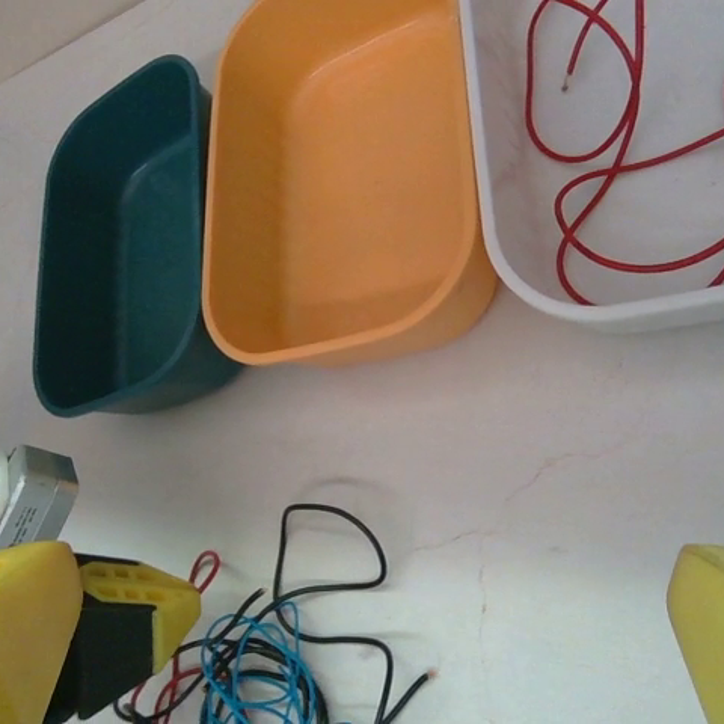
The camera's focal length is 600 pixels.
Query: Is the horizontal gap from the white bin at [611, 312] to the left edge bigger than half the image width?
Result: Yes.
Query: Turned upside down by a half turn, would the image show the white bin at [611, 312] in its right half?
Result: No.
